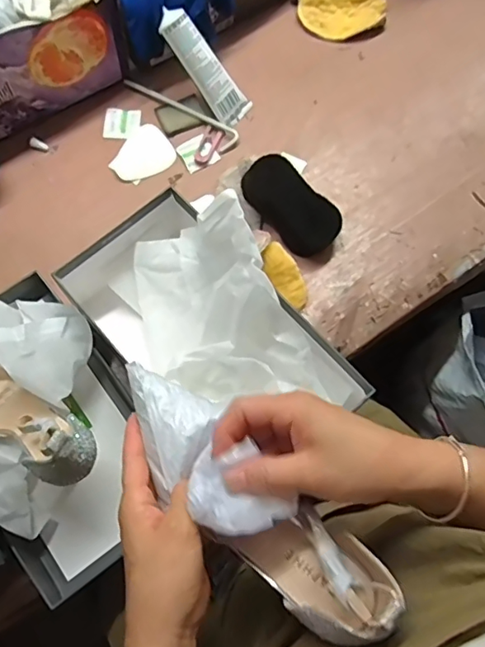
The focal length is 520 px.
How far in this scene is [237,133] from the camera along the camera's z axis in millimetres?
671

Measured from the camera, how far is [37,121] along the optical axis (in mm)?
660

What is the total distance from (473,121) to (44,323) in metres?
0.599

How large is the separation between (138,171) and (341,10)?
1.197 ft

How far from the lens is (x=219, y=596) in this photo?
1.543ft

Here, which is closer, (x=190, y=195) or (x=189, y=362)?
(x=189, y=362)

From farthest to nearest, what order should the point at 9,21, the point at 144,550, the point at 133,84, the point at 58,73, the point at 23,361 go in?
the point at 133,84
the point at 58,73
the point at 9,21
the point at 23,361
the point at 144,550

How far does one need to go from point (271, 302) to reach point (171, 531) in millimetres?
234

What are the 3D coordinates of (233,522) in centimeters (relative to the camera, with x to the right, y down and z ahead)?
(-0.6, 12.3, 31.7)

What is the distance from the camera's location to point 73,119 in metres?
0.676

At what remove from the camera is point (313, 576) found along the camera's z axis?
0.343m

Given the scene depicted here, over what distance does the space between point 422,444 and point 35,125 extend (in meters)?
0.597

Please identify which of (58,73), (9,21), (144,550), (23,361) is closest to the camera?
(144,550)

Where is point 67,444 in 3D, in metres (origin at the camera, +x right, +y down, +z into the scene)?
(-0.144, 0.099, 0.419)

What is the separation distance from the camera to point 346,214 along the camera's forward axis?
0.652 meters

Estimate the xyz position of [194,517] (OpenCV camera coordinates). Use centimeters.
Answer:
(-3.2, 12.7, 33.5)

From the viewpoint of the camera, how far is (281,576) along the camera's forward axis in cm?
34.6

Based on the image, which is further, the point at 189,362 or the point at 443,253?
the point at 443,253

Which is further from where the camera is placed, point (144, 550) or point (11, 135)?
point (11, 135)

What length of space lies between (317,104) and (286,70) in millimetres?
66

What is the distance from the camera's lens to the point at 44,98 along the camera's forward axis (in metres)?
0.642

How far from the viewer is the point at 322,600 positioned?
31.6 cm

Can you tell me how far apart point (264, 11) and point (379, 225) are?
1.160 feet
